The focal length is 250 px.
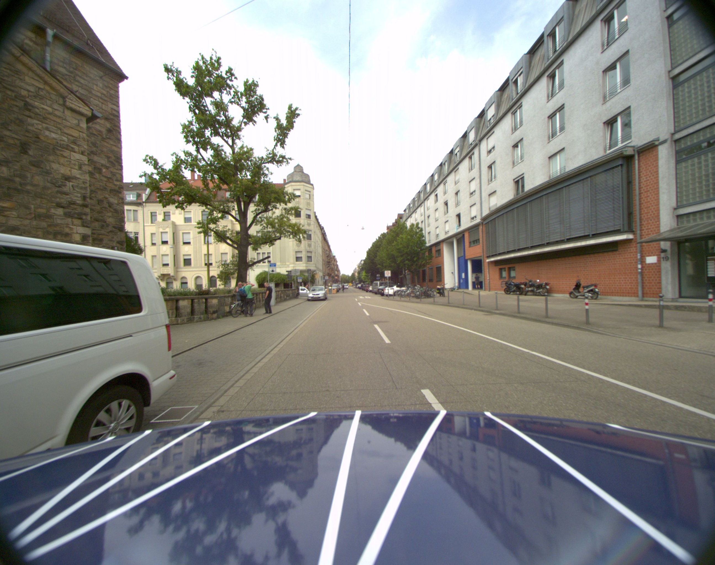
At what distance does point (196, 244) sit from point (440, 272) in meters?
39.5

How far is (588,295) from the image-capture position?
13.9 m

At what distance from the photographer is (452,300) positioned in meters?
18.5

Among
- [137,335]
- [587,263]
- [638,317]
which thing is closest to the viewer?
[137,335]

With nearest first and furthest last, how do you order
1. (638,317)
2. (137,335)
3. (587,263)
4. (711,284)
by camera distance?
(137,335), (638,317), (711,284), (587,263)

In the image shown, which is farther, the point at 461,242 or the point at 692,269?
the point at 461,242

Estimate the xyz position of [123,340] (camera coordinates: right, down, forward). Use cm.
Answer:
(-223, 52, 238)

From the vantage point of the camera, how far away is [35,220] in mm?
6544

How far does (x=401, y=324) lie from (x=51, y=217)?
10.8 m

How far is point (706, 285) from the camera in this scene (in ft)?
33.0

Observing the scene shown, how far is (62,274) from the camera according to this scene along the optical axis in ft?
6.59

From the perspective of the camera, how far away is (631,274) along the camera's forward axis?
12419 mm

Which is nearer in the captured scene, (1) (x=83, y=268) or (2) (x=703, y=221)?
(1) (x=83, y=268)

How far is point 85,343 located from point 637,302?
17.0 meters

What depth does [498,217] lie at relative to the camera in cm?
2166

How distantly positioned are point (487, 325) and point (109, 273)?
9837 millimetres

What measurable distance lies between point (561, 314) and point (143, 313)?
12798mm

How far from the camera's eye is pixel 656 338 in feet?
20.6

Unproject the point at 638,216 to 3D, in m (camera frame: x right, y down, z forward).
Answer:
(13.27, -3.26, 11.93)

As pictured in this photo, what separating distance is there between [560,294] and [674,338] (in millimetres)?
11863

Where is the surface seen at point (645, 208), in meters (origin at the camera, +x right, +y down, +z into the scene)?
(13.42, -3.58, 11.74)

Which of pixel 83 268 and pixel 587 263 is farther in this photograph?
pixel 587 263

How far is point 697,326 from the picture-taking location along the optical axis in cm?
702
